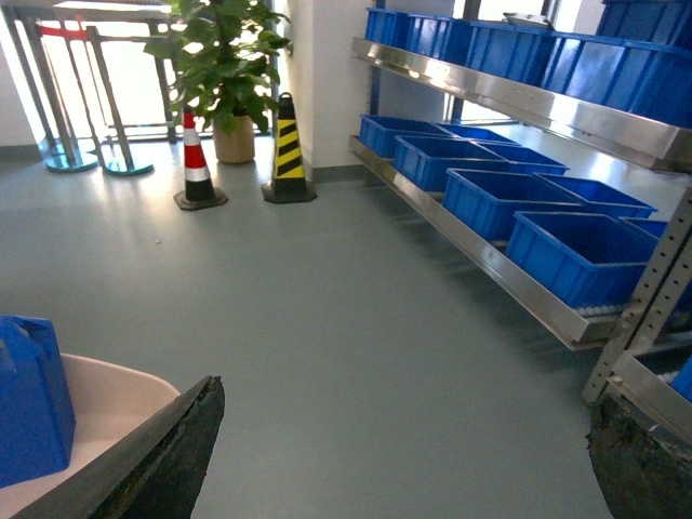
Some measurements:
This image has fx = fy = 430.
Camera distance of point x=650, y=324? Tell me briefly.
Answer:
Looks like 1.2m.
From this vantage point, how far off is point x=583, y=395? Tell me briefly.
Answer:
About 1.5m.
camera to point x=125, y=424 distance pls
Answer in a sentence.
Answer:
I'd say 0.3m.
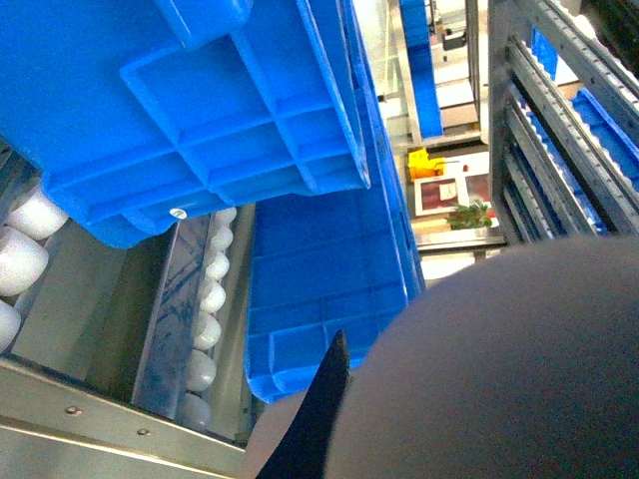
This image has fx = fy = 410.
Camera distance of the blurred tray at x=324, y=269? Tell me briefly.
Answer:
Looks like 0.4m.
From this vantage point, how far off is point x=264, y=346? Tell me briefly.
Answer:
About 0.4m.
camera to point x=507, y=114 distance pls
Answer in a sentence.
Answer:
I'd say 1.0m.
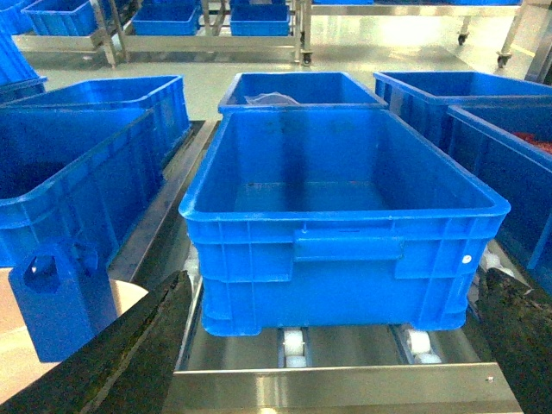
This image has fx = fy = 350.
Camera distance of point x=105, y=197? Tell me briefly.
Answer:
Looks like 0.5m.
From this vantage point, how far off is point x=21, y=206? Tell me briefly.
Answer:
About 0.4m.
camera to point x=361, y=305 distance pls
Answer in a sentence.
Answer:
I'd say 0.4m.
